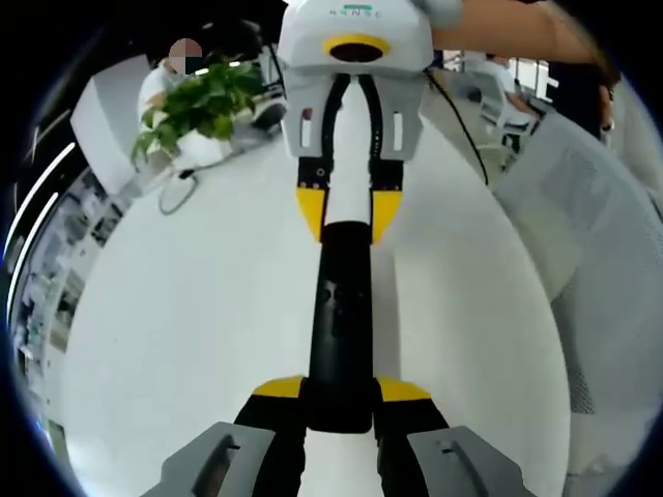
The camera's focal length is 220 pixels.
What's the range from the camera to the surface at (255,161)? 0.419 m or so.
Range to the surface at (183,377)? 0.166 m, roughly.
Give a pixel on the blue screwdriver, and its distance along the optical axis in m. This image doesn't seem to have a blue screwdriver in it.
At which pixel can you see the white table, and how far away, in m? (186,310), 0.216 m
